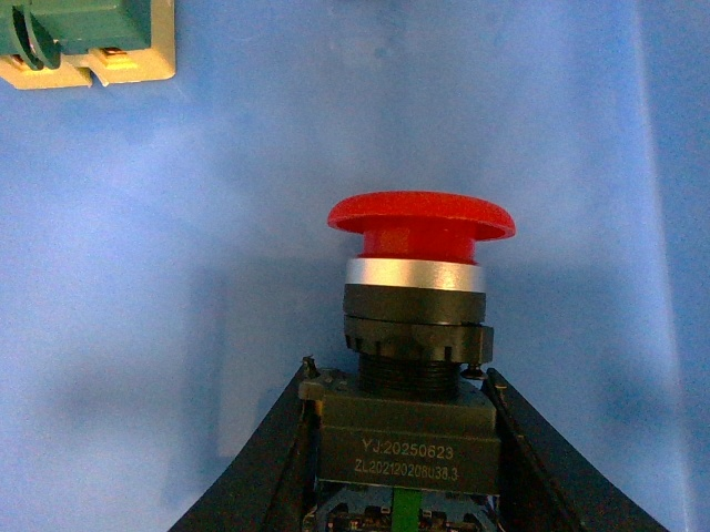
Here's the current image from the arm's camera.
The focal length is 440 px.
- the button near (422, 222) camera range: 8 cm
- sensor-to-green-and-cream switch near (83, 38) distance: 10 cm
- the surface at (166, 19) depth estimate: 11 cm
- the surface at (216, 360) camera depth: 11 cm
